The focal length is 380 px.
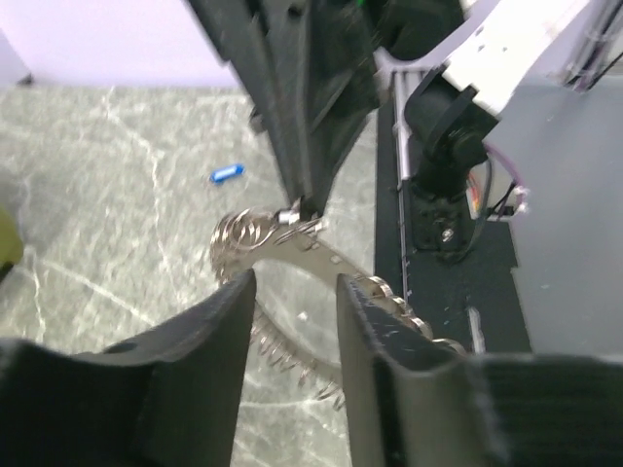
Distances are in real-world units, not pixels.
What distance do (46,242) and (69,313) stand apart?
0.122m

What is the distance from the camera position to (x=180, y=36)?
2.164ft

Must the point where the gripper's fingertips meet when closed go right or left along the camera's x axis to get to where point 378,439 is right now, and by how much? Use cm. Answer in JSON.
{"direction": "right", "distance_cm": 1.8}

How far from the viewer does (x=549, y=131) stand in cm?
55.5

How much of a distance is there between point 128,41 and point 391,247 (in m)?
0.604

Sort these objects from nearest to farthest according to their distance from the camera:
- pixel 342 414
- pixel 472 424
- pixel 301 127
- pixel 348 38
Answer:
pixel 472 424, pixel 301 127, pixel 348 38, pixel 342 414

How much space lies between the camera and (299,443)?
32.6 cm

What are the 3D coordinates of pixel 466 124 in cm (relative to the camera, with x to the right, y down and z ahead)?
(15.4, -11.0, 37.4)

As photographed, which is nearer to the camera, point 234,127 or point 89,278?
point 89,278

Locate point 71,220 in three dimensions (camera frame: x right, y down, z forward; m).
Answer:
(-0.317, -0.021, 0.502)

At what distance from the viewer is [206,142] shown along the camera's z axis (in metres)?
0.585

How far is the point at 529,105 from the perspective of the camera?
1.952 feet

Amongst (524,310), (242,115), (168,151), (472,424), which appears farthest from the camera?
(242,115)

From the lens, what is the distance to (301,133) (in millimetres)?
151

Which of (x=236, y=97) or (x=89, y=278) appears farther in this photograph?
(x=236, y=97)

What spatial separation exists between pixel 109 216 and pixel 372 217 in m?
0.345

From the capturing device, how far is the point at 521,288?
0.402 meters

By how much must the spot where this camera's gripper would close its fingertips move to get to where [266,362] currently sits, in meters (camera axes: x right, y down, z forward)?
(-0.037, 0.106, 0.223)

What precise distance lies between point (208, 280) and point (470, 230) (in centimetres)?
30.8

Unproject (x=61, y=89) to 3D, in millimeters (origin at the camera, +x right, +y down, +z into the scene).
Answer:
(-465, -275, 705)

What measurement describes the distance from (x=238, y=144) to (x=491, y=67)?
1.184 feet

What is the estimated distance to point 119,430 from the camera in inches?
2.06

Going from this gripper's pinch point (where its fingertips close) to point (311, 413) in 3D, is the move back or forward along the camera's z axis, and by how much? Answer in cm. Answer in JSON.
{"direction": "forward", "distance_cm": 19.1}

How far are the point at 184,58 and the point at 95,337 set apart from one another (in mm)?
522

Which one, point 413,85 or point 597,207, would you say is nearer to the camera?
point 597,207

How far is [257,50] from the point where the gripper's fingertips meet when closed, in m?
0.096

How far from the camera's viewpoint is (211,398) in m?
0.087
